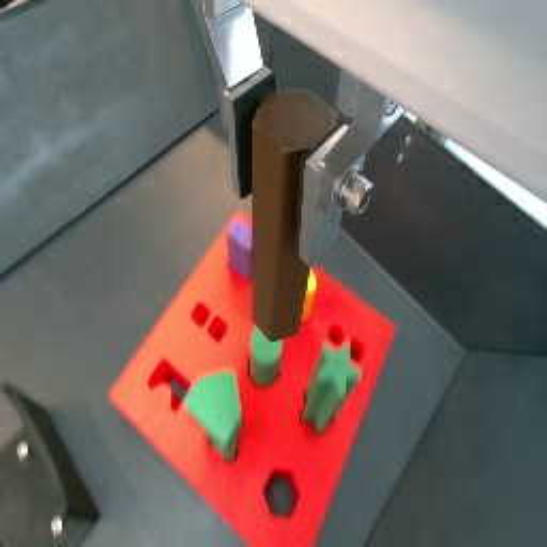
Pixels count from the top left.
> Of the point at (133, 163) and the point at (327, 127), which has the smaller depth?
the point at (327, 127)
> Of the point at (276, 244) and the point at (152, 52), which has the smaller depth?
the point at (276, 244)
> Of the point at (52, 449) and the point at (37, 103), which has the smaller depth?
the point at (52, 449)
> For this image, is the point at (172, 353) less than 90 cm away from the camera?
yes
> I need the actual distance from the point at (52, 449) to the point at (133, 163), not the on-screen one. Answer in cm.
approx. 33.0 cm
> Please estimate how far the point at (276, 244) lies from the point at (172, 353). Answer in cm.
approx. 25.7 cm
